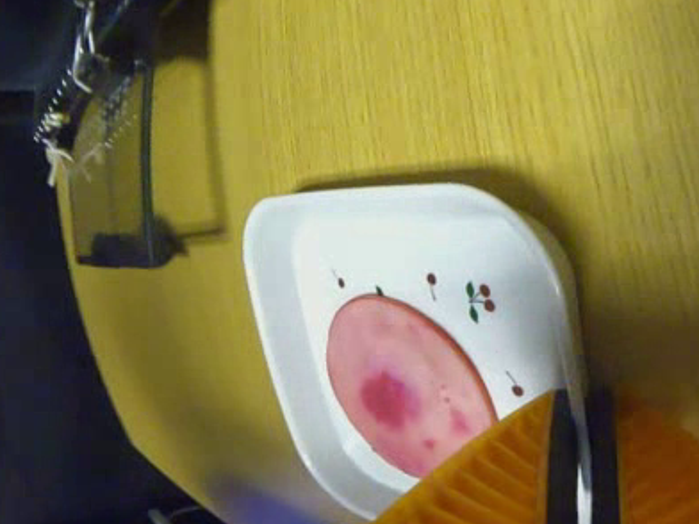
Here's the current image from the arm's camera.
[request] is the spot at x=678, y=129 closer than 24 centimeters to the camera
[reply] yes
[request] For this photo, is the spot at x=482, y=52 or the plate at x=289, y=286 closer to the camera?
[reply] the spot at x=482, y=52
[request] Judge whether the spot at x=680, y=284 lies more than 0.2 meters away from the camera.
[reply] no
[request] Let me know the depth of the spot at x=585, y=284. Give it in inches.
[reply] 5.6 inches
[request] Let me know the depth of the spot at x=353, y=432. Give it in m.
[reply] 0.245 meters
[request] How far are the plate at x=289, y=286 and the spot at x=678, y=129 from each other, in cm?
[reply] 16.5 centimeters
